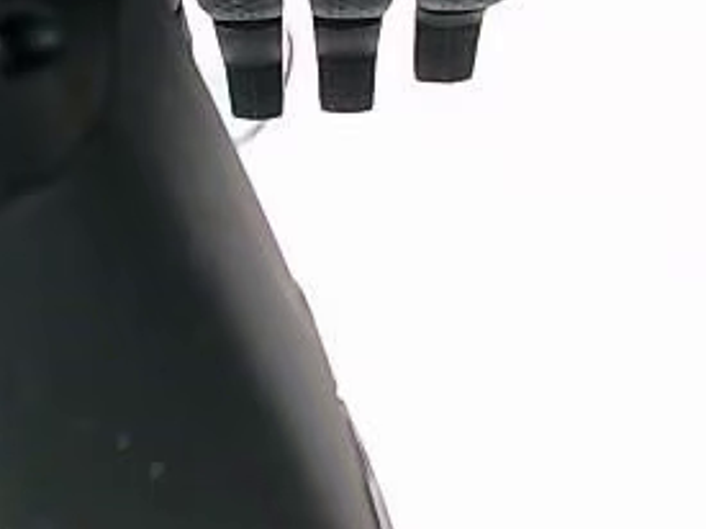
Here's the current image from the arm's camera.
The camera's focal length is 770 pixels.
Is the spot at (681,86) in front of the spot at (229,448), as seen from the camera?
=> No
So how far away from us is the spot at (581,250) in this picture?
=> 805 mm
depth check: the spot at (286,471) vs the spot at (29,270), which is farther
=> The spot at (286,471)
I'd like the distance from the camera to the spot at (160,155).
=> 65 mm
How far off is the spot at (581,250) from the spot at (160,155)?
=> 779 mm
